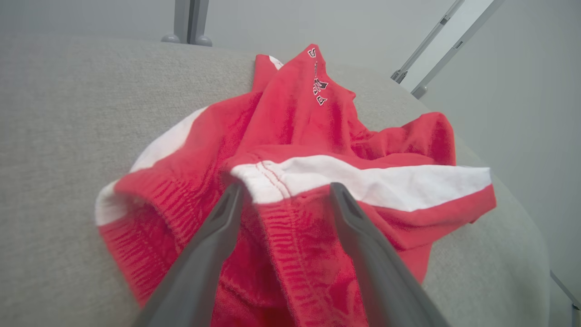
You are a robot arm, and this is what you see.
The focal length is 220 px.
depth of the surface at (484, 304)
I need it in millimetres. 187 millimetres.
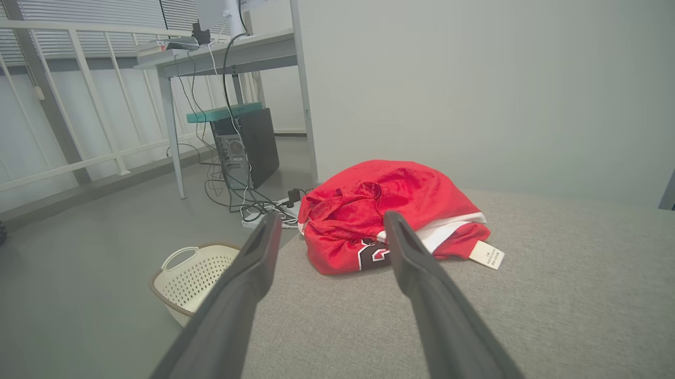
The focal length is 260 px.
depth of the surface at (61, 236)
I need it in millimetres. 1406 millimetres.
